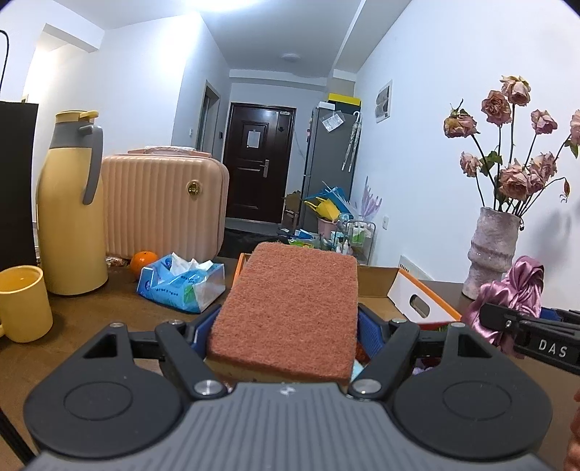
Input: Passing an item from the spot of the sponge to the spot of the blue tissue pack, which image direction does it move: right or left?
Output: left
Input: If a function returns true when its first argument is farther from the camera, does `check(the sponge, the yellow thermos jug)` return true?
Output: no
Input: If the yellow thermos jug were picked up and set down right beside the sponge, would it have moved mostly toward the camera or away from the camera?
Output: toward the camera
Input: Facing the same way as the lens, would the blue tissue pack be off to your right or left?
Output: left
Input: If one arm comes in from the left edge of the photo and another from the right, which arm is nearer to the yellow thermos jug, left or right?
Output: left
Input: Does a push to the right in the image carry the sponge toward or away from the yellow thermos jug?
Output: away from
